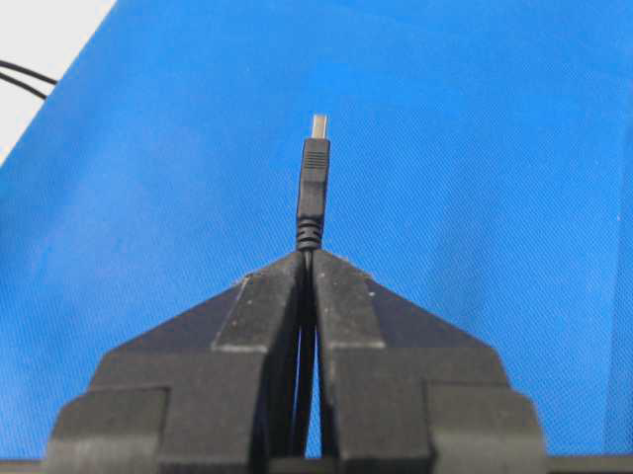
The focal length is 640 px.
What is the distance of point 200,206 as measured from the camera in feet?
0.863

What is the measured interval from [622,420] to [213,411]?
190 millimetres

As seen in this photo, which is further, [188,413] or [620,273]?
[620,273]

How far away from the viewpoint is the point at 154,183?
0.270 metres

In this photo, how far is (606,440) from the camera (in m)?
0.212

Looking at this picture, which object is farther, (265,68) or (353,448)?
(265,68)

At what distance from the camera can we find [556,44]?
12.02 inches

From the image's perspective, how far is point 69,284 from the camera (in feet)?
0.805

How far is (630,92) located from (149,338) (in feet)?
0.897

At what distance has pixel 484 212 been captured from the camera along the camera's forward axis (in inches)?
10.17

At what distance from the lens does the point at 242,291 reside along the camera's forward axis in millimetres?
113

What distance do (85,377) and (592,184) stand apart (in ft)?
0.693

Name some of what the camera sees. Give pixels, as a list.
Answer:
- wire (312, 188)

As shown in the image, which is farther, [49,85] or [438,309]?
[49,85]

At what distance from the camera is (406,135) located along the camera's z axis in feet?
0.917

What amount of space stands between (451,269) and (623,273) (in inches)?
2.55

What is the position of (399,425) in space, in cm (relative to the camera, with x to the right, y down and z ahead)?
(0.9, 1.9, 6.8)

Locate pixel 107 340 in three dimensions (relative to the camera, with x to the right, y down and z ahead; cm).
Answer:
(-7.4, 3.4, 23.3)
